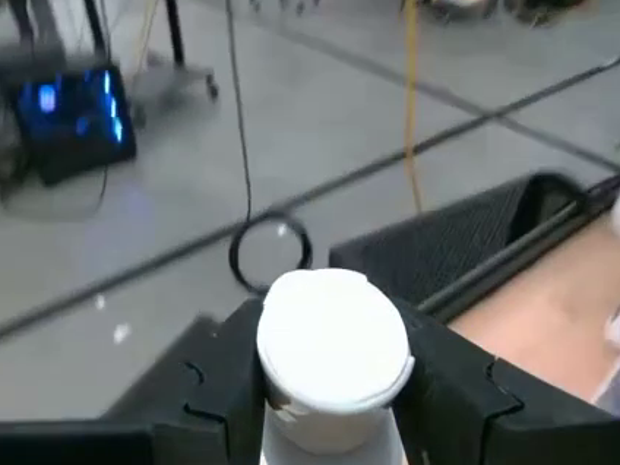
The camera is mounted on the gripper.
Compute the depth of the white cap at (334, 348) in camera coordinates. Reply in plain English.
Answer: The estimated depth of the white cap at (334, 348) from the camera is 84 millimetres.
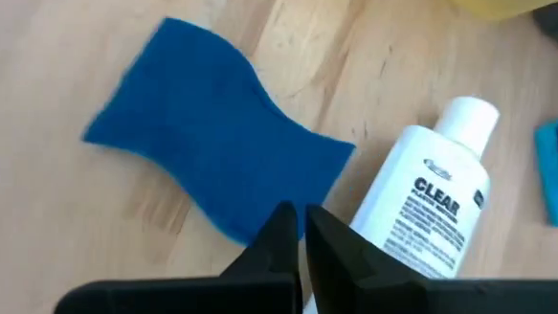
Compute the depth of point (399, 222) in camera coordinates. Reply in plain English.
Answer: The estimated depth of point (399, 222) from the camera is 135 millimetres.
